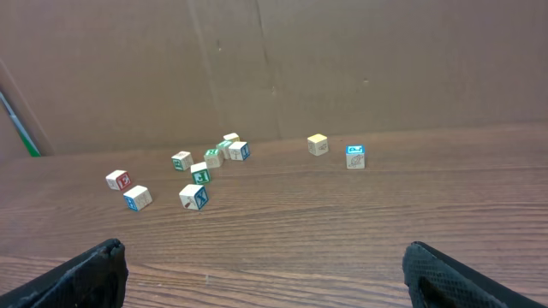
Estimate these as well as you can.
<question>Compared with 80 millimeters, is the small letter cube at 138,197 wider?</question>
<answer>nope</answer>
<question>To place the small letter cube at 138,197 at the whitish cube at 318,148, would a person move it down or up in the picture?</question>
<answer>up</answer>
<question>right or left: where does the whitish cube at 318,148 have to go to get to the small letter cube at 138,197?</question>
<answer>left</answer>
